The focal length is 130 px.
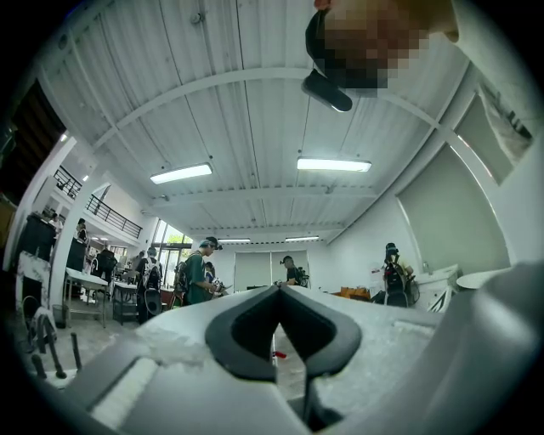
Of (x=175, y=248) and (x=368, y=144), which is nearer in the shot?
(x=368, y=144)

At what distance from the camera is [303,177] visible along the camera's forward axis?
7.305 ft

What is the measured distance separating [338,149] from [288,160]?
800 mm

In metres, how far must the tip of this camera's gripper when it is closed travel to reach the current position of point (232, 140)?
1.94

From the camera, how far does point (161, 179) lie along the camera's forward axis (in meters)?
1.59

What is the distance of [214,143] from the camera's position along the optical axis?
5.034ft

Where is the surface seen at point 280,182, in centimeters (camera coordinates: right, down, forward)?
(9.8, -72.6, 233.2)

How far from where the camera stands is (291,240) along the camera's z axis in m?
4.17

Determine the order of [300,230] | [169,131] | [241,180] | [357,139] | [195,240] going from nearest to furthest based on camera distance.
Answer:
[169,131] < [357,139] < [241,180] < [300,230] < [195,240]

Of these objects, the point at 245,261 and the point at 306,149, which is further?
the point at 245,261

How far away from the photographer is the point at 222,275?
4.43 meters

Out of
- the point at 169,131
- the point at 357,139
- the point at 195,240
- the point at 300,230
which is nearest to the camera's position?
the point at 169,131

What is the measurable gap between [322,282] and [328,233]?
1954 mm

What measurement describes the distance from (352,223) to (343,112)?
319.0 cm

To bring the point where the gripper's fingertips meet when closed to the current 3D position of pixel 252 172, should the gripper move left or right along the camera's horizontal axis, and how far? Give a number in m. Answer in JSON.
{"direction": "left", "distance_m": 0.411}

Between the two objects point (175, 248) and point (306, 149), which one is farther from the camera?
point (175, 248)

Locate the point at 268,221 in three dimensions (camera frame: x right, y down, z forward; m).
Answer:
(-0.219, 0.013, 3.695)

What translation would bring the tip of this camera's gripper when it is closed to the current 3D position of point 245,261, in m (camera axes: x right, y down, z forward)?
(-1.153, 1.468, 4.505)

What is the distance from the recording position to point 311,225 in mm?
3955

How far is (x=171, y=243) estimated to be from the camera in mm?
4423

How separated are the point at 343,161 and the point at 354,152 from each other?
0.49 metres

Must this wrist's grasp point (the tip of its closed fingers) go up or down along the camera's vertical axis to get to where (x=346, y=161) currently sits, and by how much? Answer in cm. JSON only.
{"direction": "up", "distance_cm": 86.9}

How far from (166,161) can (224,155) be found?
1.07 metres

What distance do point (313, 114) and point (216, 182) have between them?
1930 millimetres

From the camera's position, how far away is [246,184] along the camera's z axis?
235.6cm

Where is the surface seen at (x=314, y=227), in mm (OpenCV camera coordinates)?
(1203, 201, 3914)

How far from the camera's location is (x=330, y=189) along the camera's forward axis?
2124 millimetres
